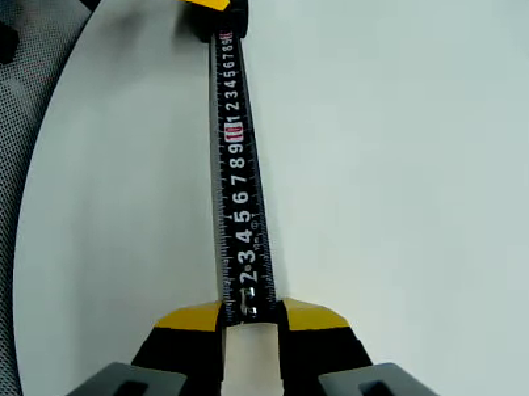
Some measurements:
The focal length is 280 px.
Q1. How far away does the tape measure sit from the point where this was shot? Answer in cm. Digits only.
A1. 12

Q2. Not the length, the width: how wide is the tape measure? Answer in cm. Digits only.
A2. 2

